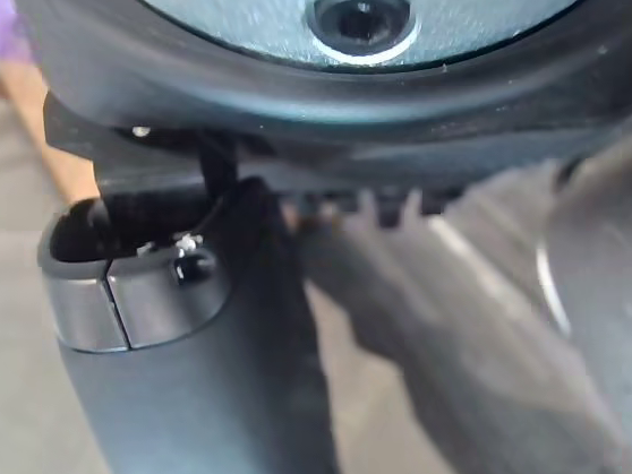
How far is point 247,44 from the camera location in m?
0.048

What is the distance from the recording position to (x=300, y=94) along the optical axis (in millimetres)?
50

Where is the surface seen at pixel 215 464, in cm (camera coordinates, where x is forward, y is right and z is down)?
(6.0, -1.8, 4.1)

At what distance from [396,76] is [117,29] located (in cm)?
3.7

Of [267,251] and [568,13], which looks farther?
[267,251]

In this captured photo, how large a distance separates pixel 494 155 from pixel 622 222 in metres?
0.170

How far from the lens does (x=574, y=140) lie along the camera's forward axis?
0.057 metres

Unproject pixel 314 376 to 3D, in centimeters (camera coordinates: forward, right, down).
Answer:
(7.4, 0.0, 3.1)

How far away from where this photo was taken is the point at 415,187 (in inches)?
2.90

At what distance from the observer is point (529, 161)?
0.063 metres

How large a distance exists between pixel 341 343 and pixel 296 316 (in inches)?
16.81

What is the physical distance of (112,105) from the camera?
0.057 meters

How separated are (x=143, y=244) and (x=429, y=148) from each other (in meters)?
0.054

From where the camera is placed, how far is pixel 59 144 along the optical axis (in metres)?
0.065

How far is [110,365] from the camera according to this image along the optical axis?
5.7cm

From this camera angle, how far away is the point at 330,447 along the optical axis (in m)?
0.078

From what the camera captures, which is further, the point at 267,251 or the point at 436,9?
the point at 267,251

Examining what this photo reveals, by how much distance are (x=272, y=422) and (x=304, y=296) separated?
0.026 metres

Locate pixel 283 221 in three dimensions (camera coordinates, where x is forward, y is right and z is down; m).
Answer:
(0.077, -0.007, -0.003)
